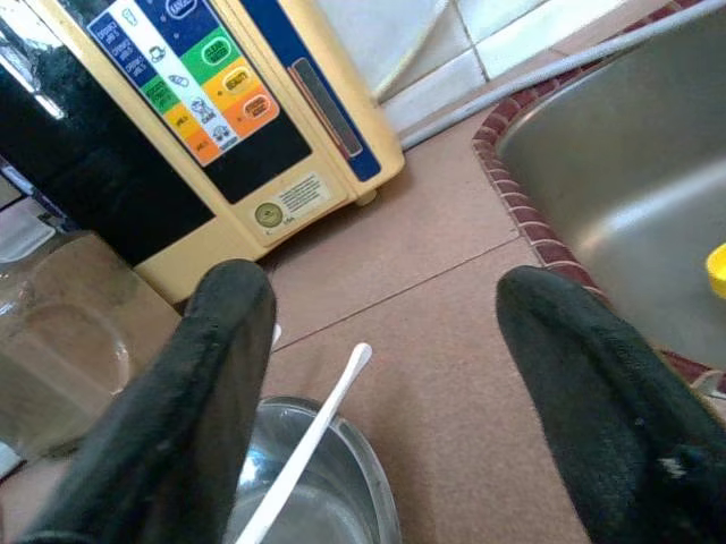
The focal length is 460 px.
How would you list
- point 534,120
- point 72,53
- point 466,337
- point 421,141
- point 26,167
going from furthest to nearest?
1. point 421,141
2. point 534,120
3. point 26,167
4. point 72,53
5. point 466,337

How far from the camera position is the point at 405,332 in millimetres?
214

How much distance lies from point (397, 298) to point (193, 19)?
0.198m

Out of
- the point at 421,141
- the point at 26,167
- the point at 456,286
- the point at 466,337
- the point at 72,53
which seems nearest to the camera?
the point at 466,337

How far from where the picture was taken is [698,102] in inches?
13.85

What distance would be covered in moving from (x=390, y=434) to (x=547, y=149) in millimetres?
276

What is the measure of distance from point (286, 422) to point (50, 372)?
0.578 ft

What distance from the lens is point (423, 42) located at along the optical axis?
40.8cm

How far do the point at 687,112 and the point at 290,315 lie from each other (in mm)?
348

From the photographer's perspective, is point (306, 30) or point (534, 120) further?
point (534, 120)

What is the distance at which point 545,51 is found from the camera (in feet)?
1.328

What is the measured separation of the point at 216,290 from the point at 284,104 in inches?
8.81

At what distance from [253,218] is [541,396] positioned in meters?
0.264

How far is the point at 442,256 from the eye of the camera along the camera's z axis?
0.807ft

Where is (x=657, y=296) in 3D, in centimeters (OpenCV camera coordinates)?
(21.3, 1.7, 32.8)

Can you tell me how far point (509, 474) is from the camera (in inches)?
5.37

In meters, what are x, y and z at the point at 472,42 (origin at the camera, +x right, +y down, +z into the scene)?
(0.097, -0.212, 0.410)

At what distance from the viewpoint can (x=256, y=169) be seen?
30.0cm

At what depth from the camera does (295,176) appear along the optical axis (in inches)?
11.96

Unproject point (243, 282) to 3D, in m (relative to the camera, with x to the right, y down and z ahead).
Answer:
(-0.025, 0.002, 0.093)

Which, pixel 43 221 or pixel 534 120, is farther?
pixel 534 120

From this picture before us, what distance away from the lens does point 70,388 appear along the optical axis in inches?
10.50

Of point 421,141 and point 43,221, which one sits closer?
point 43,221
